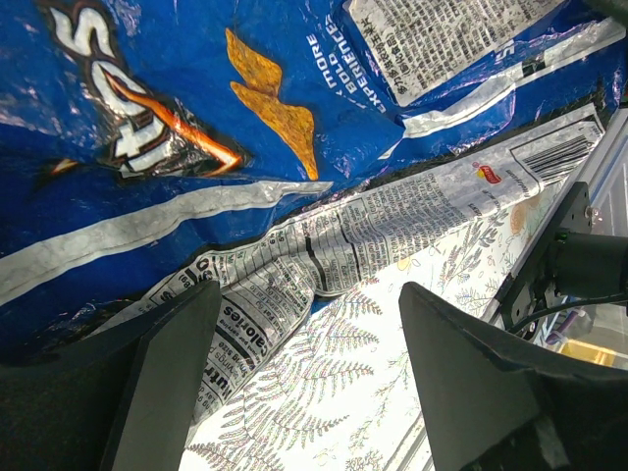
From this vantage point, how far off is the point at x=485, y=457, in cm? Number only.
7.7
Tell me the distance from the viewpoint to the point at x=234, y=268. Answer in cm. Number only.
15.6
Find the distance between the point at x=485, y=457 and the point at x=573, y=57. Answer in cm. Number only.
16.5
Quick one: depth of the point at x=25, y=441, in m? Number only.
0.056
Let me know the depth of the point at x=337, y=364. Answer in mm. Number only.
214
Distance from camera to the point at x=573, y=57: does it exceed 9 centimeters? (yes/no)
yes
